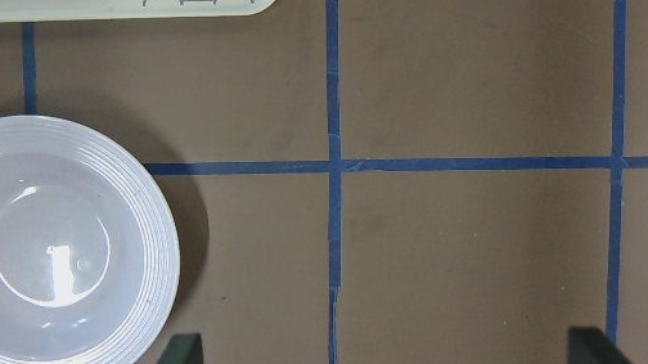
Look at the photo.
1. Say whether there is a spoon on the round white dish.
No, there isn't.
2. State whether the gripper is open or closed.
It is open.
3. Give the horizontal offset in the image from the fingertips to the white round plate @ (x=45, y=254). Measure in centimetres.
25.0 cm left
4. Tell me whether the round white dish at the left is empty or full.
The round white dish is empty.
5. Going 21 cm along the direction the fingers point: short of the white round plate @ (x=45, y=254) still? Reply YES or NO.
YES
